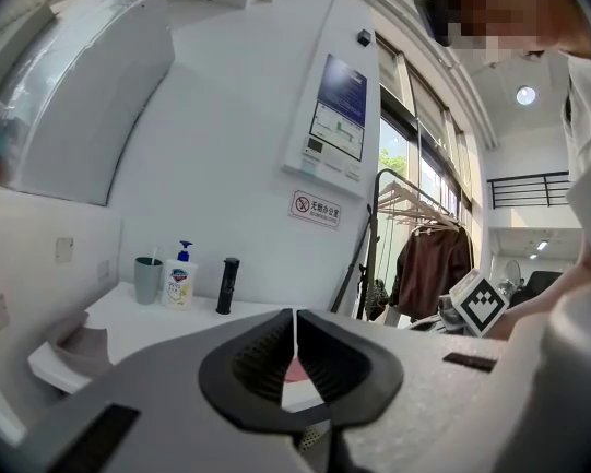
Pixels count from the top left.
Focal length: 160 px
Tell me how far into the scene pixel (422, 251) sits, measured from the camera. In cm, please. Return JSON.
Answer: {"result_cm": 109.8}
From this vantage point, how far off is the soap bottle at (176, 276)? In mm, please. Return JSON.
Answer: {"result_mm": 393}
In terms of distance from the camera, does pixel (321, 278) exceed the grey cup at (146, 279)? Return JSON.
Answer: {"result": true}
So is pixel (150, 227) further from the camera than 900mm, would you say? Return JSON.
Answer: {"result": false}
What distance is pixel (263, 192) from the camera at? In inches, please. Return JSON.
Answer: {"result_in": 24.4}
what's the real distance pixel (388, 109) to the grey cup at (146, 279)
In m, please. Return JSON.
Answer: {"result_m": 2.253}
